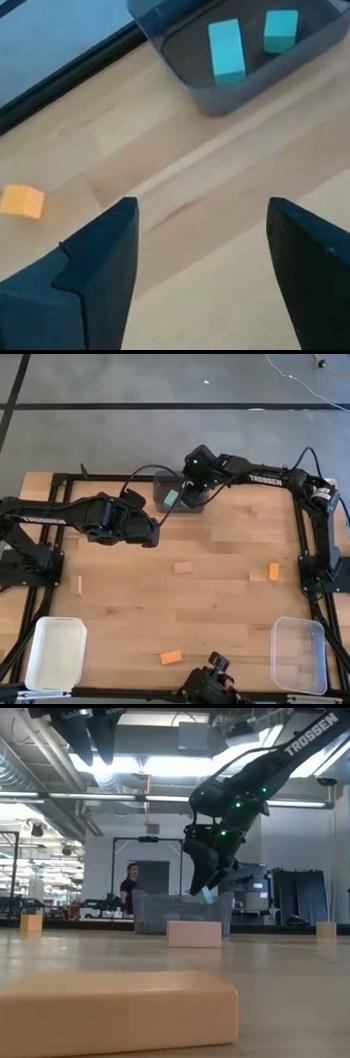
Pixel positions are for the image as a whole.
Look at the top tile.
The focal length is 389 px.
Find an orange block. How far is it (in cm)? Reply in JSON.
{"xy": [22, 201], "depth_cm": 38.9}
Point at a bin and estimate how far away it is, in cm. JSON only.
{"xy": [173, 41], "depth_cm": 44.1}
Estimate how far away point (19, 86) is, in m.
1.519
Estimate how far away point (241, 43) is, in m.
0.382
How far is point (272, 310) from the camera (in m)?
0.329
